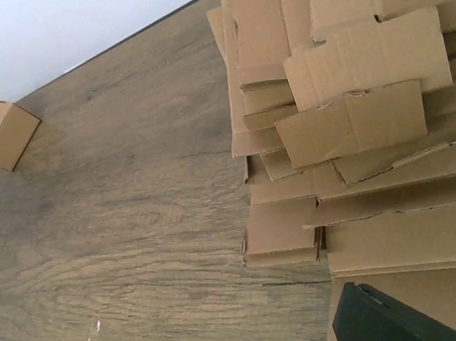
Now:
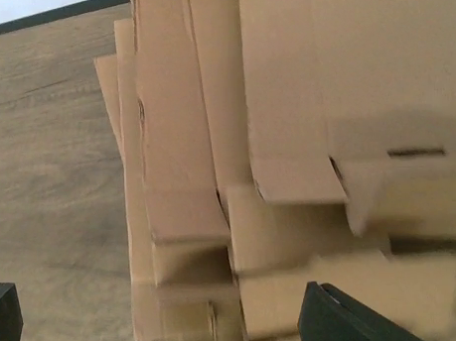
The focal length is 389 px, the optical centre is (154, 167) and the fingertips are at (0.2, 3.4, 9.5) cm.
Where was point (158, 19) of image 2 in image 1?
out of view
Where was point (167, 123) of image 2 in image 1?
[253, 28]
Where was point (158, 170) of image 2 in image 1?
[246, 54]
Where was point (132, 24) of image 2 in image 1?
out of view
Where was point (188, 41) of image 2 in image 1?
out of view
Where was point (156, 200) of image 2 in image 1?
[244, 69]
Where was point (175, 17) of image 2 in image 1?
out of view
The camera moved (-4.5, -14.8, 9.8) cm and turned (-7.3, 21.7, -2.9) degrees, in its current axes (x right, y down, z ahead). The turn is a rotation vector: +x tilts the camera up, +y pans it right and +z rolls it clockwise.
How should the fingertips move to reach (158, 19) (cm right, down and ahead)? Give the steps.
Same point in image 1: out of view, so can't triangulate
Depth by eye ≈ 29.5 cm
Right of the camera = (x − centre x) × depth ÷ focal length = (158 − 154) × 29.5 ÷ 389 = 0.3 cm
Down from the camera = (y − centre y) × depth ÷ focal length = (19 − 167) × 29.5 ÷ 389 = -11.2 cm
From the fingertips = (right, down, depth) − fingertips = (0.3, -11.2, 29.5) − (0.2, 3.4, 9.5) = (0.1, -14.6, 20.0) cm
Between the fingers? no
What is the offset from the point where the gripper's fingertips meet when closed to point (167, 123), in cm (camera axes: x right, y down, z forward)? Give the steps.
Same point in image 1: (253, 28)
Lens distortion: small
Without the rotation = (253, 28) rotated by (7.3, -21.7, 2.9) degrees = (113, -25)
Shift in y = -25 − 123 = -148 px
Pixels from centre = -25 − 167 = -192 px
Depth = (focal length × move down − pixels from centre × move ahead) ÷ shift = (389 × (-14.8) − (-192) × 9.8) ÷ (-148) = (-5757.2 − (-1881.6)) ÷ (-148) = -3875.6 ÷ (-148) = 26.2 cm
Right of the camera = (x − centre x) × depth ÷ focal length = (167 − 154) × 26.2 ÷ 389 = 0.9 cm
Down from the camera = (y − centre y) × depth ÷ focal length = (123 − 167) × 26.2 ÷ 389 = -3.0 cm
From the fingertips = (right, down, depth) − fingertips = (0.9, -3.0, 26.2) − (0.2, 3.4, 9.5) = (0.7, -6.4, 16.7) cm
Between the fingers? no
